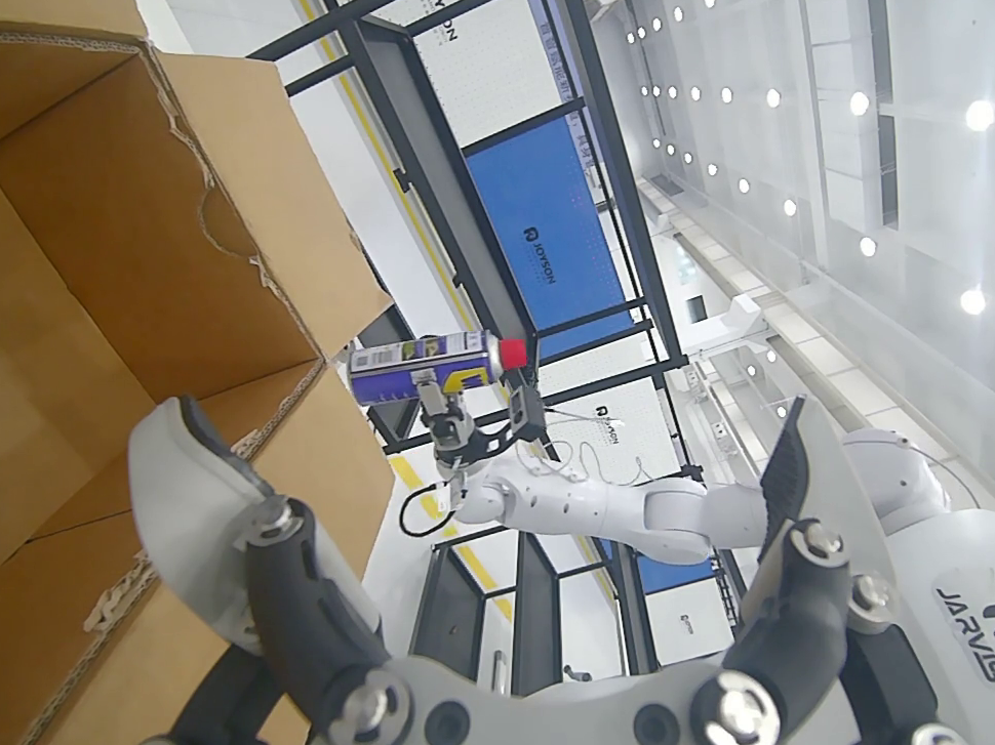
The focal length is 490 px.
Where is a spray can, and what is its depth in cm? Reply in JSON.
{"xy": [472, 359], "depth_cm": 53.1}
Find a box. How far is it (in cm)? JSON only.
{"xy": [138, 231], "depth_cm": 32.6}
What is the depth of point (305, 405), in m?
0.33
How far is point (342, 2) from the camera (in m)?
2.43
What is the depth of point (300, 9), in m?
2.25
